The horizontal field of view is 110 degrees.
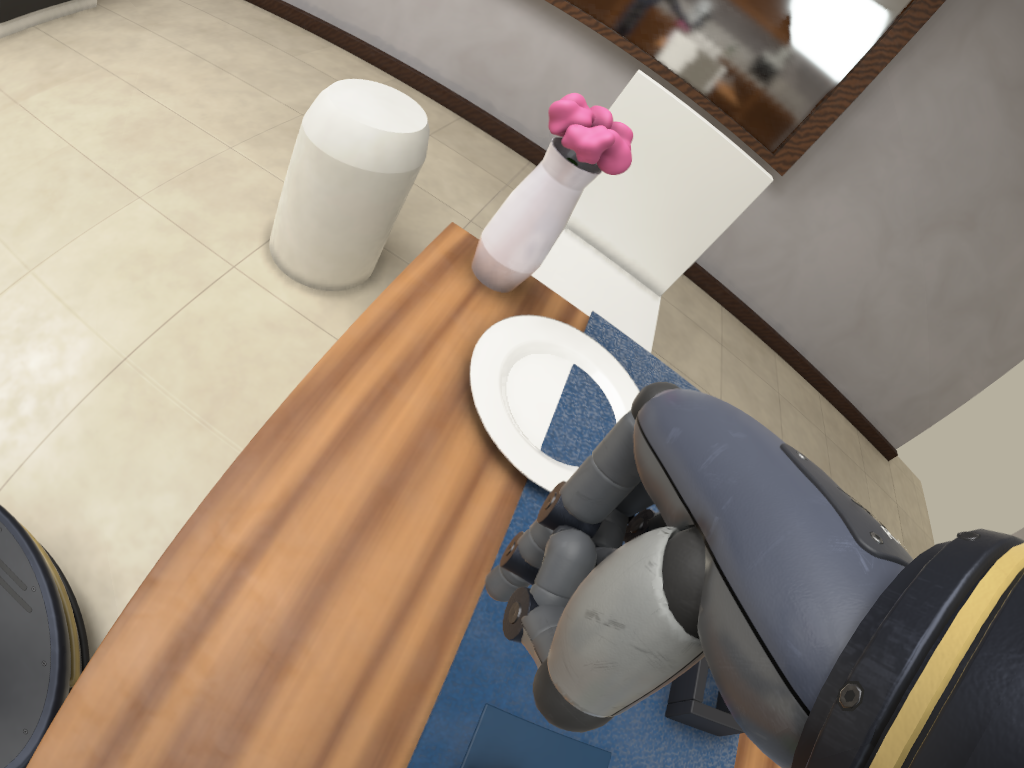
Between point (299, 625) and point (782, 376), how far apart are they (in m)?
2.995

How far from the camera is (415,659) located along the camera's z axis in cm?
38.9

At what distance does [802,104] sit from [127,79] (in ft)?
9.960

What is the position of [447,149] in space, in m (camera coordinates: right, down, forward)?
(-0.307, -1.115, 2.347)

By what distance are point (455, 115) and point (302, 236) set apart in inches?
64.98

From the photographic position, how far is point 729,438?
0.341 feet

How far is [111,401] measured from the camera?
100.5 centimetres

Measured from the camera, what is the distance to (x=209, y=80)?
181.5cm

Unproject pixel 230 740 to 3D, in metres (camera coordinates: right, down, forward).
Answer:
(-0.201, 0.255, 0.282)

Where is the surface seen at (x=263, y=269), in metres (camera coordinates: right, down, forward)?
(-0.742, -0.342, 1.444)

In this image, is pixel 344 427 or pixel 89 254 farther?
pixel 89 254

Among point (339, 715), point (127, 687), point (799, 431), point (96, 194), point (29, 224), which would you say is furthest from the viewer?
point (799, 431)

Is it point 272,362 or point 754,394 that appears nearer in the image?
point 272,362

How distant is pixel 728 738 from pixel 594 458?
1.766 feet

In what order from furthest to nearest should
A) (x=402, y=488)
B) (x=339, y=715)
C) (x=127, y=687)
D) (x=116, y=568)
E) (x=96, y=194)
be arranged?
(x=96, y=194), (x=116, y=568), (x=402, y=488), (x=339, y=715), (x=127, y=687)

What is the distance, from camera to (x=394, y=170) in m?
1.243

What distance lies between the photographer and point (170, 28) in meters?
1.907

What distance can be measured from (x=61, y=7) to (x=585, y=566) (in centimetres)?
336.5

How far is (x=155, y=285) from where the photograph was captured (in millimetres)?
1222

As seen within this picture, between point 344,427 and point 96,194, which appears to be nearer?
point 344,427

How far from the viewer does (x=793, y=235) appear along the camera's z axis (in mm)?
2547

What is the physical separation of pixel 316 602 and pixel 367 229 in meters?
1.192

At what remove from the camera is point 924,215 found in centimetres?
215.8
